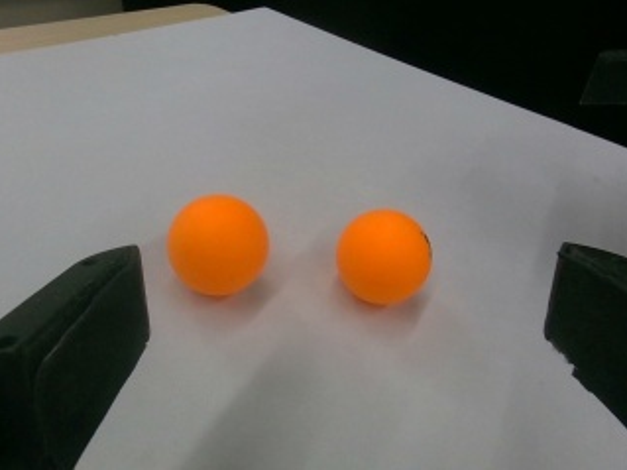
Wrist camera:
the surface at (x=458, y=431) depth (from camera):
15.3 centimeters.
viewer distance to the surface at (x=266, y=107):
30.8 centimeters.
the surface at (x=411, y=227) camera range:
17.2 centimeters.
the surface at (x=315, y=30) depth from viewpoint:
46.1 centimeters.
depth to the surface at (x=142, y=130):
25.7 centimeters.
